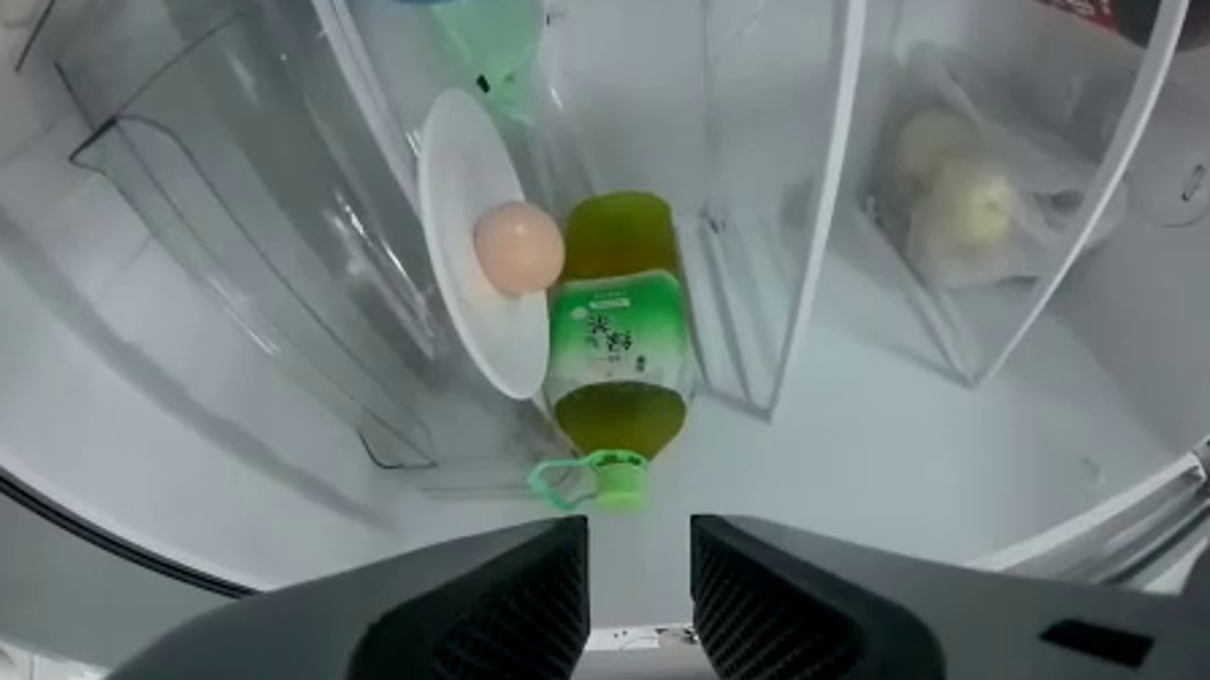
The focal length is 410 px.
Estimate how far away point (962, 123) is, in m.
0.331
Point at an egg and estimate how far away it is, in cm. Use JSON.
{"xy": [515, 239], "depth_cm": 18.1}
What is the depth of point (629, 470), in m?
0.238
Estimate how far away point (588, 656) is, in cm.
23.6
